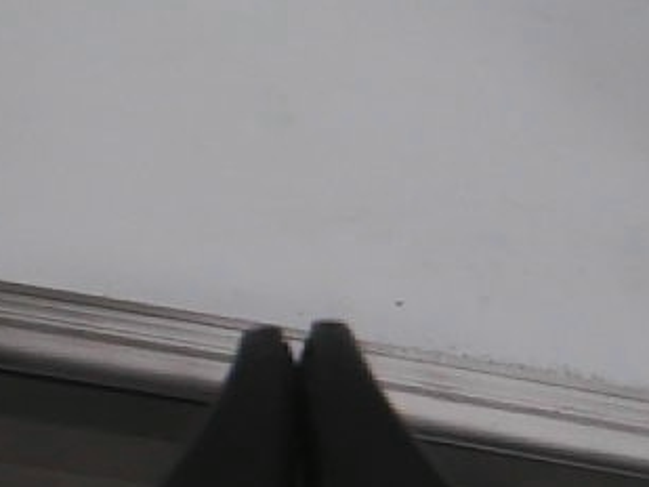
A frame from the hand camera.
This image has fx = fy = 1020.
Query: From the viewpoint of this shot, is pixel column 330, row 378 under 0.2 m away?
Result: yes
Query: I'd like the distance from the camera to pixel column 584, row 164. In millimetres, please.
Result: The depth is 287 mm.
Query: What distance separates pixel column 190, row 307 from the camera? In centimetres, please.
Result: 27.3 cm from the camera.
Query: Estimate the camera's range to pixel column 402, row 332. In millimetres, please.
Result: 277 mm, roughly.
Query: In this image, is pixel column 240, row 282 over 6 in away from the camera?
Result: yes
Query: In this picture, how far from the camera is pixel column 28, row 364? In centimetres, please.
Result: Estimated at 26.8 cm.
